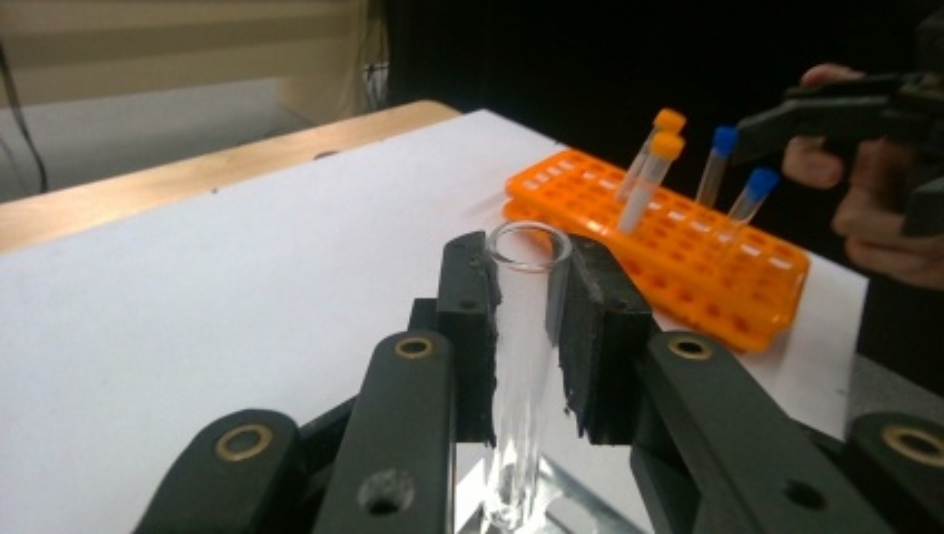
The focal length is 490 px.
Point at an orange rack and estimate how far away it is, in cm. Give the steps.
Pixel: (720, 274)
Edges: (509, 184), (794, 311)
Apparent size = sqrt((794 - 509)^2 + (311 - 184)^2) = 312 px
Physical size ≈ 23.6 cm
Distance = focal length * physical size / apparent size = 490 * 23.6 / 312 = 37.1 cm
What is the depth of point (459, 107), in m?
1.57
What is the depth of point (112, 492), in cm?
22.1
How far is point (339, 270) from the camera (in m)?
0.37
